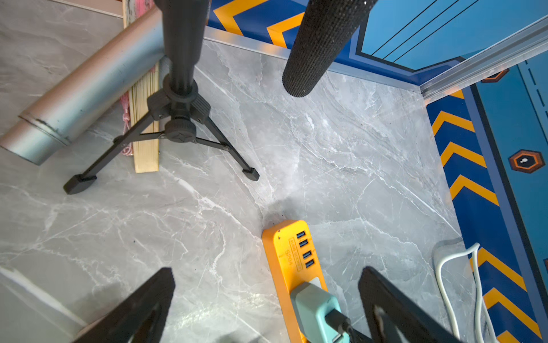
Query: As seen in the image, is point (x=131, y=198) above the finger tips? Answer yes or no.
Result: yes
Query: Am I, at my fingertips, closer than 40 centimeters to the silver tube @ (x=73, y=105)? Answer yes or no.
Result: yes
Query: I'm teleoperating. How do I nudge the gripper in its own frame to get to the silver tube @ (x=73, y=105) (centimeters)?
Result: left: 15.1 centimeters, up: 6.2 centimeters and forward: 9.1 centimeters
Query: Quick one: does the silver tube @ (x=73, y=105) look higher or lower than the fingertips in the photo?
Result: higher
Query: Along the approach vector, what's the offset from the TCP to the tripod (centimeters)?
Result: 7.5 centimeters
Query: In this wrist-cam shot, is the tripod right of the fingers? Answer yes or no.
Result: no
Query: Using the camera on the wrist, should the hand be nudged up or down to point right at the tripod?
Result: up
